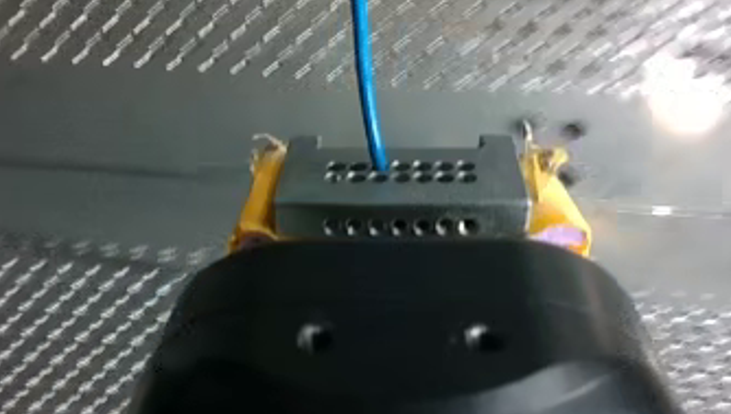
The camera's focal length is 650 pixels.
Give the depth of point (524, 84) relative to the camera. Answer: 0.394 m.
Find the depth of point (388, 49). Answer: 0.396 m.
What's the distance between point (524, 84) and point (432, 88)? Answer: 0.055 m.
0.21 m: is point (33, 327) farther than that from the camera? Reply YES or NO. Answer: YES.
distance camera point (158, 255) Answer: 0.447 m.
